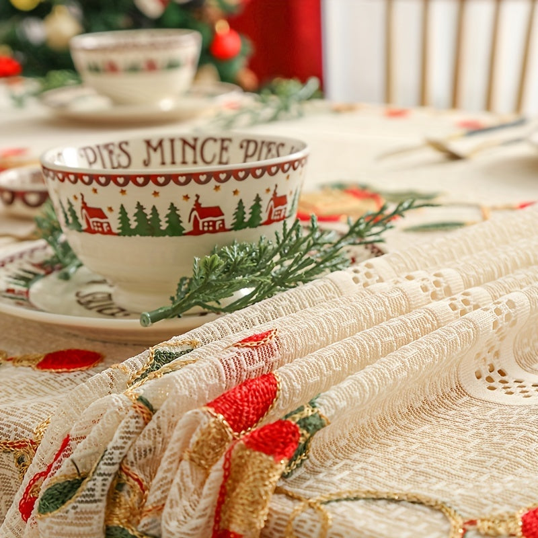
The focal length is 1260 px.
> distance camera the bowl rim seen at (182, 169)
26.3 inches.
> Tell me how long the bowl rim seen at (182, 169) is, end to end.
5.7 inches.
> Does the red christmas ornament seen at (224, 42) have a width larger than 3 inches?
No.
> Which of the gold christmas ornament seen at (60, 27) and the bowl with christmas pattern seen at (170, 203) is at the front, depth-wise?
The bowl with christmas pattern.
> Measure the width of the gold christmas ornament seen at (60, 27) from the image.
2.5 inches.
